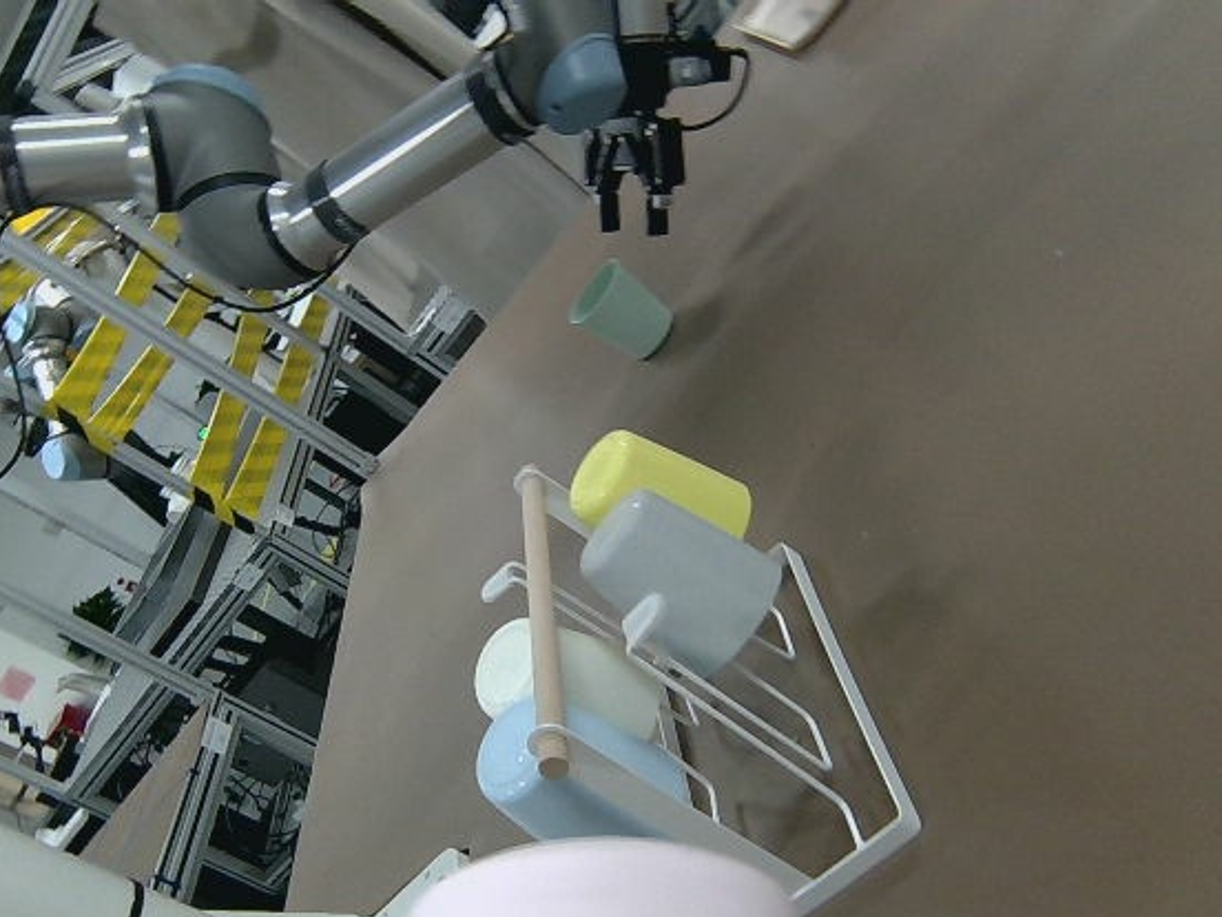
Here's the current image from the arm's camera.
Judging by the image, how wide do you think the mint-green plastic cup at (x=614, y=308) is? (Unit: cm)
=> 6.3 cm
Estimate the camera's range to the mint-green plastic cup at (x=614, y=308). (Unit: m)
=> 1.011 m
